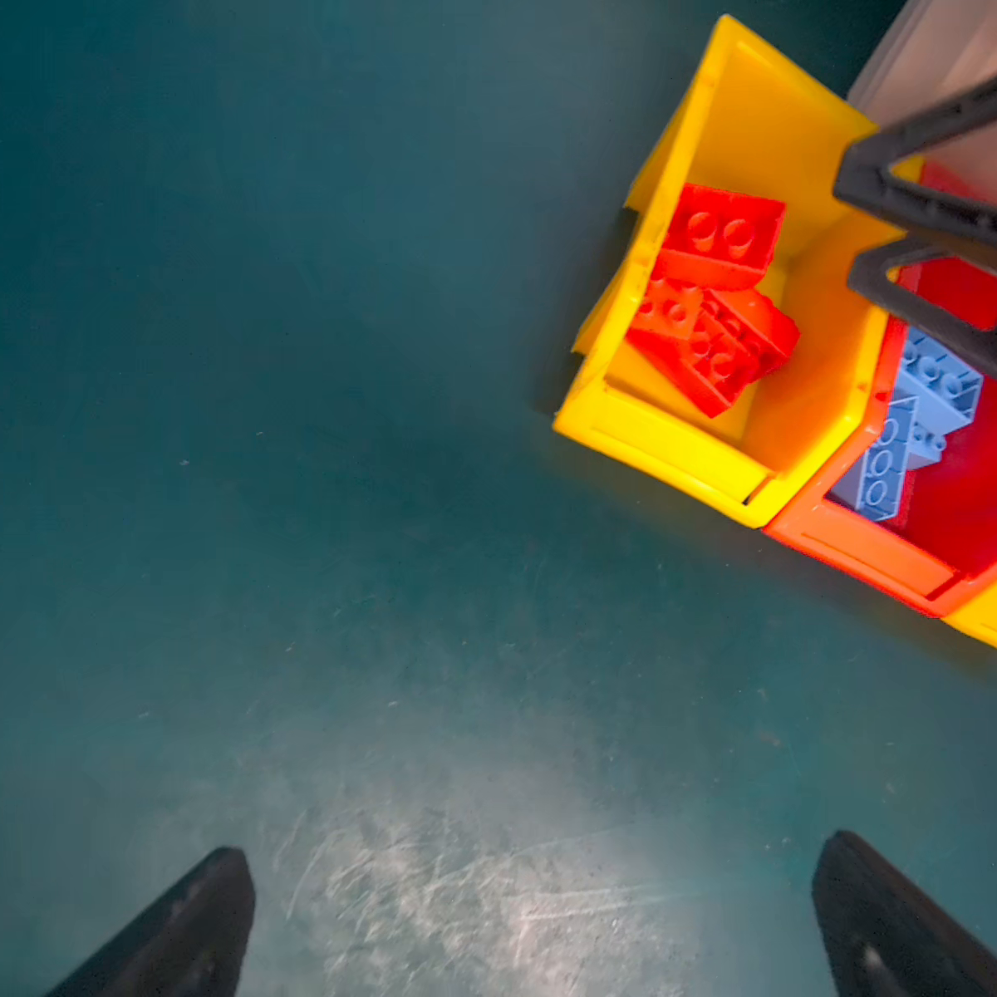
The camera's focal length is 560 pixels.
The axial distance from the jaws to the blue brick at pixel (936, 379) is 24 cm.
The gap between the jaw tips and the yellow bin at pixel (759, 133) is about 32 cm.
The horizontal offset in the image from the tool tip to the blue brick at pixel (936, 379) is 23 cm to the right.
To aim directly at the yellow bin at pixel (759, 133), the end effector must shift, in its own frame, up.
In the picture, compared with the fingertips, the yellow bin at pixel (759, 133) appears higher.
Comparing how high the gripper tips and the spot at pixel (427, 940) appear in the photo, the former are higher.
